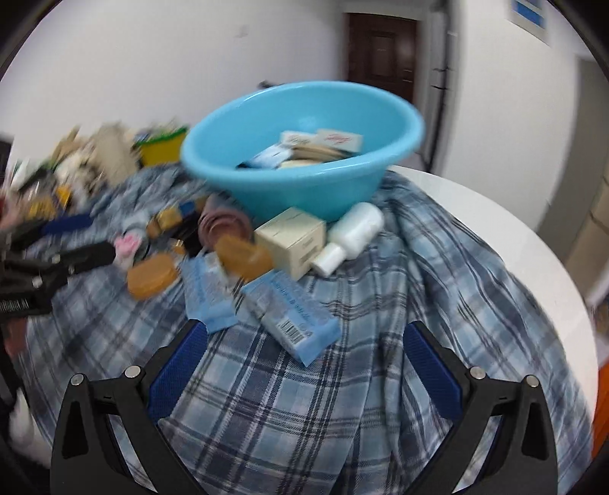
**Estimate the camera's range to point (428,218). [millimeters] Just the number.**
254

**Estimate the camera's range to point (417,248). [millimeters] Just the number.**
218

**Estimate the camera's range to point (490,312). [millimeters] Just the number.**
183

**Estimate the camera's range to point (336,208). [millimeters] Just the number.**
253

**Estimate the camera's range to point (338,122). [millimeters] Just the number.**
356

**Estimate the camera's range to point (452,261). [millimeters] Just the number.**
214

